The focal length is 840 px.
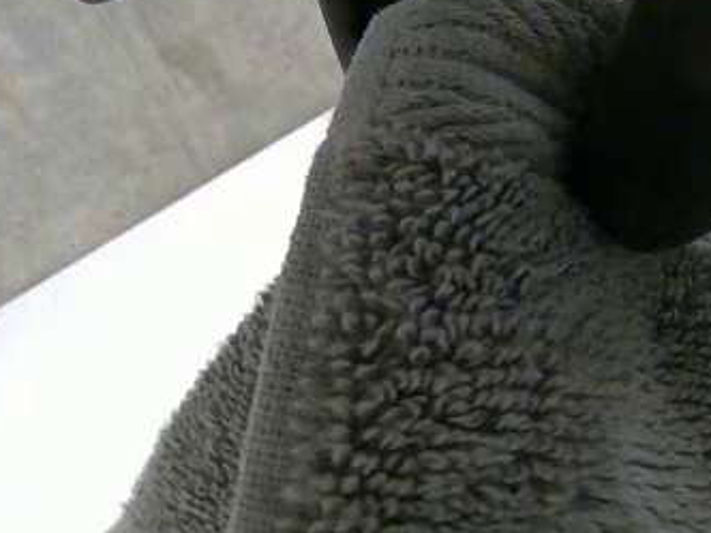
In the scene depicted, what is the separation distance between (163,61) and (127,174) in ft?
0.34

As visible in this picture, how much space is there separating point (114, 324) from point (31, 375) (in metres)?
0.06

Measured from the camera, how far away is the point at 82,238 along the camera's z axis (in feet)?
2.43

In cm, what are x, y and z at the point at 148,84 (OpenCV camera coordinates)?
(-17.5, -15.7, 73.5)

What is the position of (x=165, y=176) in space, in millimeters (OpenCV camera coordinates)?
(-165, -80, 760)

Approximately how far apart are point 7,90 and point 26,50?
0.04 metres

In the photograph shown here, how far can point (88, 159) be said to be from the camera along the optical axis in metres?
0.73

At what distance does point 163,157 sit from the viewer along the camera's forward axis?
29.73 inches

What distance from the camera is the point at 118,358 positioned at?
0.54m

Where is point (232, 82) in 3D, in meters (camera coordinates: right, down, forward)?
(-0.110, -0.167, 0.767)

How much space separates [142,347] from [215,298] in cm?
5.3

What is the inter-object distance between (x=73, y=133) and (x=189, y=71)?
110mm

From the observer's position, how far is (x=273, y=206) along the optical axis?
2.150 feet

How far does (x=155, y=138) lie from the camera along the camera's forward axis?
749 millimetres

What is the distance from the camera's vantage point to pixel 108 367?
0.53m

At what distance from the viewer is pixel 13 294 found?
2.382 feet

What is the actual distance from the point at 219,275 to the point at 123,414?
0.446 feet

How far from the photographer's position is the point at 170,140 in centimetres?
75.5
